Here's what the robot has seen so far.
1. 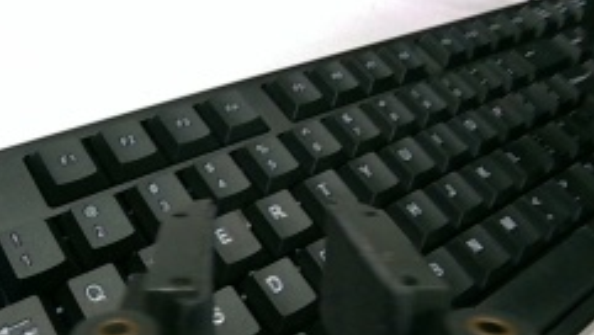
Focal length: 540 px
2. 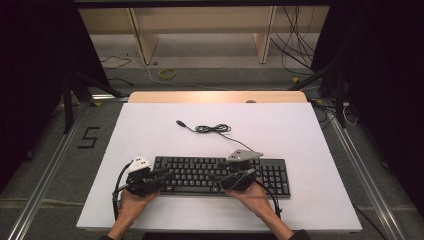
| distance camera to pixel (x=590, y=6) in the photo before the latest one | 195 millimeters |
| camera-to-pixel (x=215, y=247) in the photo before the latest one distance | 140 millimeters |
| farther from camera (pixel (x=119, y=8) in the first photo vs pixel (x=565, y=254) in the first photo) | Pixel (x=119, y=8) in the first photo |
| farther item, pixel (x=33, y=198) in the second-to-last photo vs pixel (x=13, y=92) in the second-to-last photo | Pixel (x=13, y=92) in the second-to-last photo |
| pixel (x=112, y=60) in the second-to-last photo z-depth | 207 millimeters |
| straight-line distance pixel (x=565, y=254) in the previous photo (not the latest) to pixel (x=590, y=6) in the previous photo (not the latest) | 83 millimeters |
